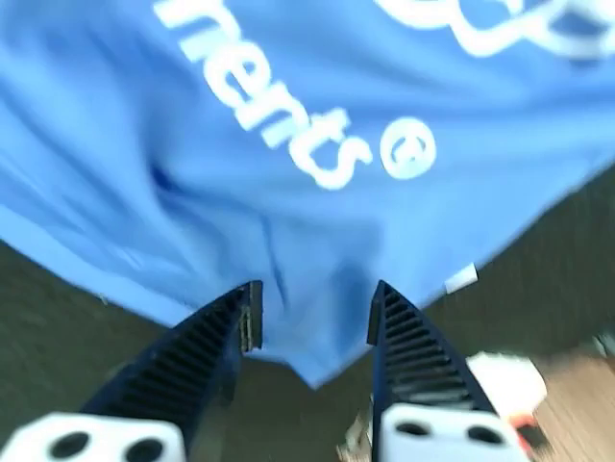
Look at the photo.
does the spot at (41, 368) sit closer to the lens than the spot at (477, 399) does
No
The spot at (518, 286) is less than 30cm from camera, true?
Yes
From where this photo was taken, how far away is the spot at (97, 444)?
~6.9cm
Would you say the spot at (55, 422) or the spot at (602, 183) is farther from the camera?
The spot at (602, 183)
What distance separates the spot at (120, 436) from the camera?
~7.1cm
Measure how far the spot at (55, 422) and the spot at (602, 183) are from each other.
~17.3cm
